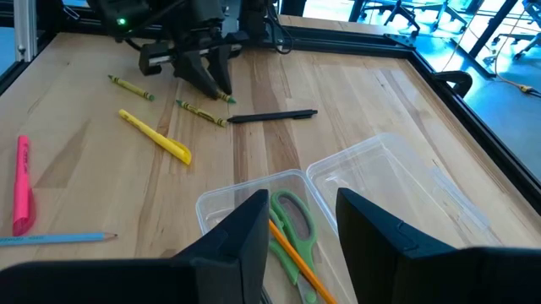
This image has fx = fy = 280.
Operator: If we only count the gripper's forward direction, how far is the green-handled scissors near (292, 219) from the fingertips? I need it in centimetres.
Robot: About 16.6 cm, forward only.
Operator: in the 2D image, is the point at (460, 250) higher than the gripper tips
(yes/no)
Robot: No.
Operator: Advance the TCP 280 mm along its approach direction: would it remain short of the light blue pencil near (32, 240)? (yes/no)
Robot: No
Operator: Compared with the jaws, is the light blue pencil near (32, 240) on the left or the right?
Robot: For the light blue pencil near (32, 240), it's left.
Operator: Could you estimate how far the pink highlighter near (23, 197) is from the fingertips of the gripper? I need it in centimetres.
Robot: 31.3 cm, roughly.
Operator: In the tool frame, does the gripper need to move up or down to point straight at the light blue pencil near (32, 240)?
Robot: For pointing at the light blue pencil near (32, 240), the required vertical shift in the end effector's frame is down.
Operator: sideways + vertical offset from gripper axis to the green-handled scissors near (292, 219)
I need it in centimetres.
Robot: It's 0.8 cm right and 12.0 cm down.
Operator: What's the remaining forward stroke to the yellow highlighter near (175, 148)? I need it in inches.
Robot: The yellow highlighter near (175, 148): 9.1 in.
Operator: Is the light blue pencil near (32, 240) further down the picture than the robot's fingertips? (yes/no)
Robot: Yes.
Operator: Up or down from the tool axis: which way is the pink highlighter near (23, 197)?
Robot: To aim directly at the pink highlighter near (23, 197), the end effector must shift, in its own frame, down.
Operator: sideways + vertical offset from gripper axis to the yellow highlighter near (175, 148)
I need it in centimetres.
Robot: The gripper should go 13.7 cm left and 5.8 cm down.
